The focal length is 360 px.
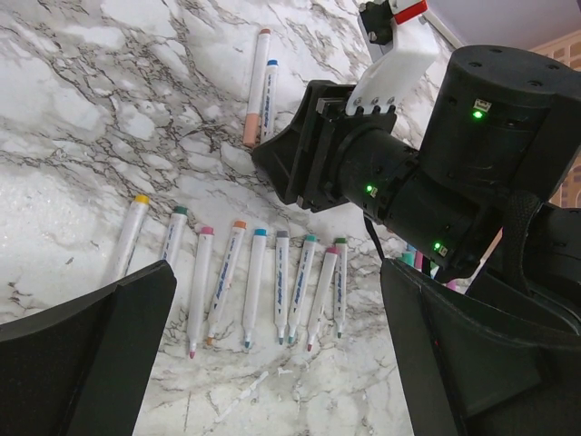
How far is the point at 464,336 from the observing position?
0.263ft

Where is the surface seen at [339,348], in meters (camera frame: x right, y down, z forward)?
(0.051, 0.143, 0.404)

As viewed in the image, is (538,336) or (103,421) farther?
(103,421)

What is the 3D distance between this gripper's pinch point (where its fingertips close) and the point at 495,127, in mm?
120

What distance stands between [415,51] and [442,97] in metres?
0.064

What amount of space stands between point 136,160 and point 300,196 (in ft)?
0.445

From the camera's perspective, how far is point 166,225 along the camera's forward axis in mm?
297

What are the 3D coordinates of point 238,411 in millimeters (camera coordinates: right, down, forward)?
(-51, 174, 327)

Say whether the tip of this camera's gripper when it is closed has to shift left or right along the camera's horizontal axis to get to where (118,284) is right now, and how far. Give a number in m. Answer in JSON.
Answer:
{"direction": "left", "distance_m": 0.048}

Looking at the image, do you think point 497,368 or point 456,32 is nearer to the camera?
point 497,368

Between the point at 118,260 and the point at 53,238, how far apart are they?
4.5 cm

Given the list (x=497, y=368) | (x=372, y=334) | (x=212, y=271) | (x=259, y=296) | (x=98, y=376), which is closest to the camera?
(x=497, y=368)

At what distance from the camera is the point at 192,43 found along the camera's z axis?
319 millimetres

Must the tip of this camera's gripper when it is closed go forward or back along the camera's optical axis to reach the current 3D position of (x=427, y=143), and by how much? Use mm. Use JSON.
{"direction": "forward", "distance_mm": 46}

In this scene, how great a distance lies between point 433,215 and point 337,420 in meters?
0.294

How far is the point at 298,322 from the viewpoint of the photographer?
362mm

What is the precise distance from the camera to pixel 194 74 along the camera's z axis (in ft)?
1.046

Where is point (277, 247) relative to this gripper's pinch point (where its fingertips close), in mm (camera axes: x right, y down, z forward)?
(-9, 6, 208)

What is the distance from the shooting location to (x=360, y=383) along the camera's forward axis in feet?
1.386

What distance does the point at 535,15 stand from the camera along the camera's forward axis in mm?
551

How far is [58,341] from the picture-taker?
0.075 m

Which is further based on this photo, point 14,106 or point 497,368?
point 14,106

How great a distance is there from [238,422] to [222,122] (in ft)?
0.915

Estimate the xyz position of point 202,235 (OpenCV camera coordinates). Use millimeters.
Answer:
(-79, 11, 308)

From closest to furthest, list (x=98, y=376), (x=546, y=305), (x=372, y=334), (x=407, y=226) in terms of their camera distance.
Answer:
(x=98, y=376)
(x=546, y=305)
(x=407, y=226)
(x=372, y=334)

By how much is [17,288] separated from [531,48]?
31.01 inches

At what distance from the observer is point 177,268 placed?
301mm
